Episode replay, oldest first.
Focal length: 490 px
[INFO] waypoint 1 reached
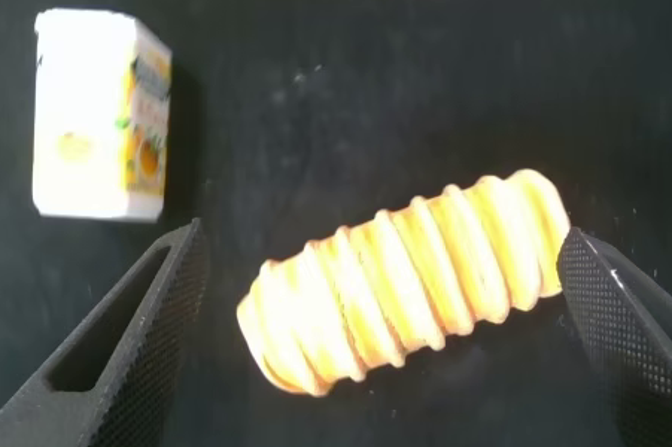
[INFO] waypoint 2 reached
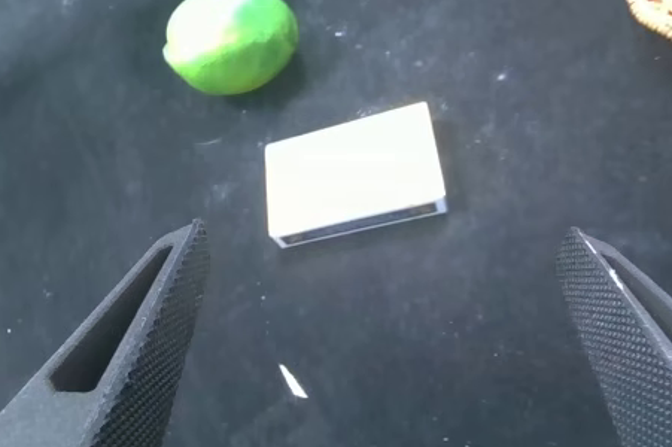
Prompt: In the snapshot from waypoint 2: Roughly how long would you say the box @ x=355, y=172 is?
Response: close to 9.9 centimeters

